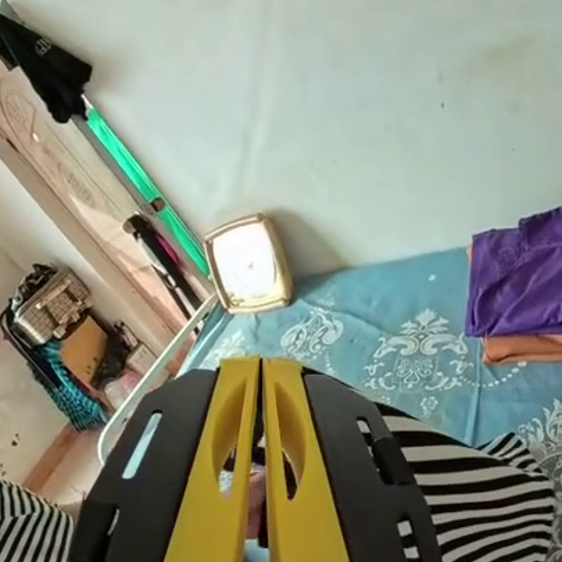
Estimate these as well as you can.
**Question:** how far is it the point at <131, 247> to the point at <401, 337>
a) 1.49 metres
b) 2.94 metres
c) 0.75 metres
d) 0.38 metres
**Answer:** a)

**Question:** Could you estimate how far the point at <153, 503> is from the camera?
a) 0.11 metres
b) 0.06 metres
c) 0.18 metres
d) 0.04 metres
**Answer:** b)

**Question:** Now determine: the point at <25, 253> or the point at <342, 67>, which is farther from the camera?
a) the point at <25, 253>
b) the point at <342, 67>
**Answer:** a)

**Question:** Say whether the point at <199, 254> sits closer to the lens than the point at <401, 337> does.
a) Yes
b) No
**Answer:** b)

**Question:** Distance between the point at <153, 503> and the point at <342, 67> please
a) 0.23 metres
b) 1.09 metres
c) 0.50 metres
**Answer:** b)

